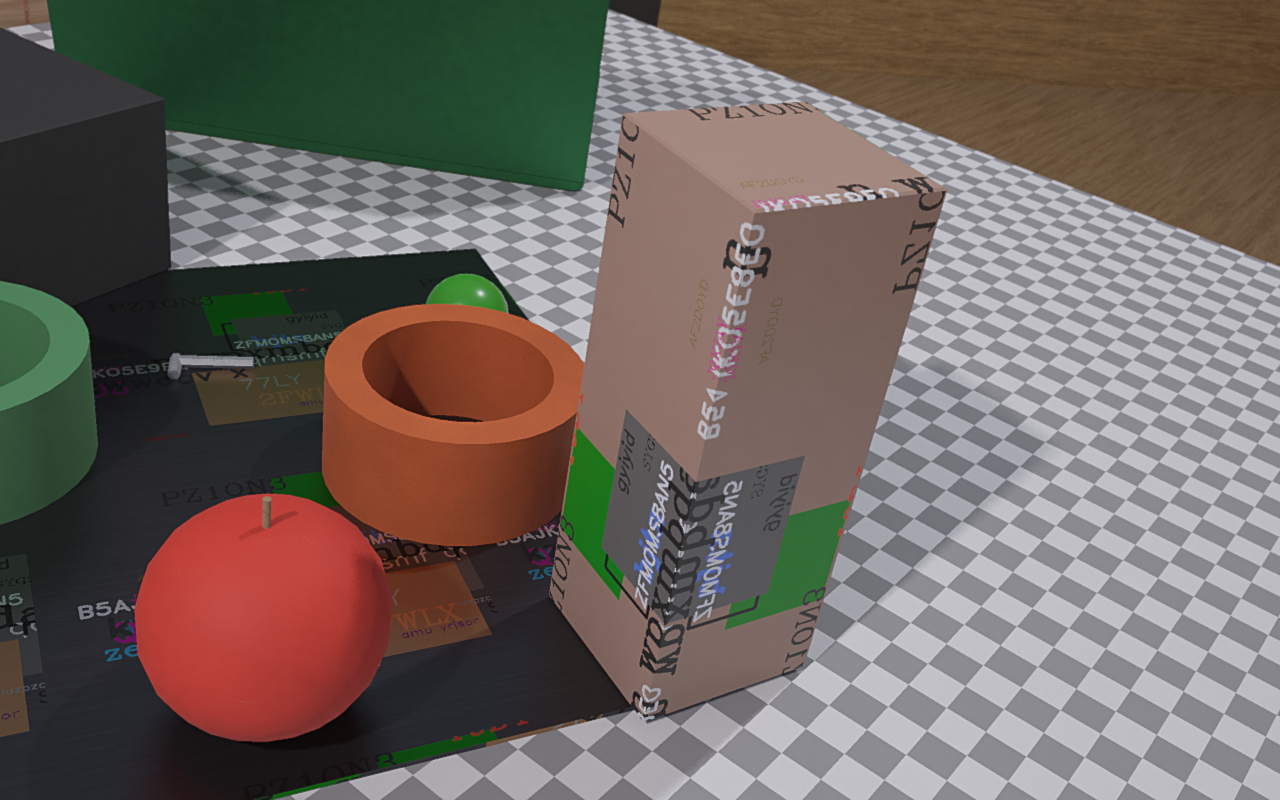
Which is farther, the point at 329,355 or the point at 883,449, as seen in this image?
the point at 883,449

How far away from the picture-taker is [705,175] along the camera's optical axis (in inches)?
13.97

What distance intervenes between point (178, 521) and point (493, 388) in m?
0.14

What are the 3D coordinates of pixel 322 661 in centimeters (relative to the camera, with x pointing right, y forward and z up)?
(-9.2, 37.6, -7.6)

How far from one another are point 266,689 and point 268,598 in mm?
26

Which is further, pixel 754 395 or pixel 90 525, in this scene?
pixel 90 525

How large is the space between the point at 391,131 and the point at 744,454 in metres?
0.47

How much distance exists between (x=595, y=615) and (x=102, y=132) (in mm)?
319

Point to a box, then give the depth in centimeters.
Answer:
[731,390], 37.1 centimeters

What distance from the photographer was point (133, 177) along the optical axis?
60.2 centimetres

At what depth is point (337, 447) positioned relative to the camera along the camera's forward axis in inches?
19.70

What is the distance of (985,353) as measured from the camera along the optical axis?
709 millimetres

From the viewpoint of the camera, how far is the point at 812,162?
14.72 inches

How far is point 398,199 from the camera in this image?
758mm

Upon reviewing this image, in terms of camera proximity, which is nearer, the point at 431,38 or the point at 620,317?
the point at 620,317

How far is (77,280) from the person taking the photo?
1.963 ft

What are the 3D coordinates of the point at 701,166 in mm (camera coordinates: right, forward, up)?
(17, 358, 64)

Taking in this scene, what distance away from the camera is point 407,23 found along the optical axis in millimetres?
736

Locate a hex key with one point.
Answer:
(206, 363)
